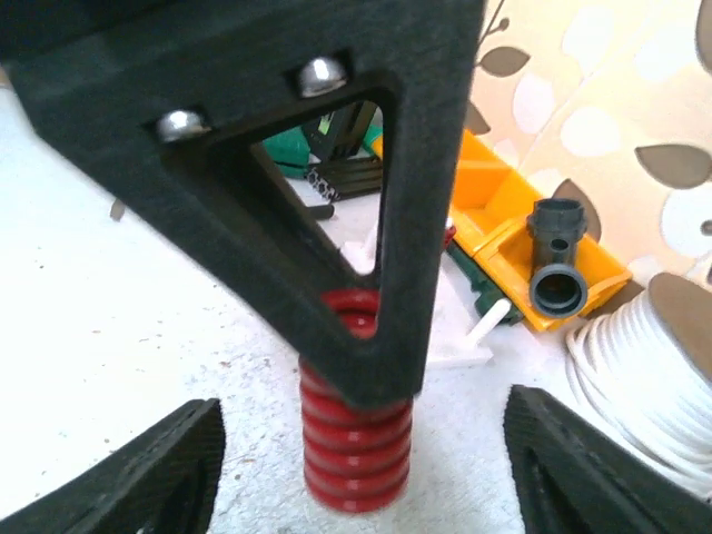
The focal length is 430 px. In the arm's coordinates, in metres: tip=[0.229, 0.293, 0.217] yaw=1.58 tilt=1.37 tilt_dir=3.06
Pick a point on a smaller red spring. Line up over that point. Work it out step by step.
Smaller red spring: at (357, 451)
Going straight down, the gripper lands at: (356, 414)
Gap right in the picture ~ 0.005 m
Gap up in the picture ~ -0.001 m
Picture right, in the arm's axes = (cos(yaw), sin(yaw)) = (cos(1.58), sin(1.58)) = (-0.009, 1.000)
Picture up, in the arm's axes = (-sin(yaw), cos(yaw)) = (-1.000, -0.009)
Move = gap right * picture right + gap up * picture up = 0.005 * (-0.009, 1.000) + (-0.001) * (-1.000, -0.009) = (0.001, 0.005) m
New position = tip + move = (0.229, 0.293) + (0.001, 0.005) = (0.230, 0.298) m
Distance to move = sqrt(0.001**2 + 0.005**2) = 0.005 m
Lined up before moving (within 0.02 m)? 0.005 < 0.02, so yes
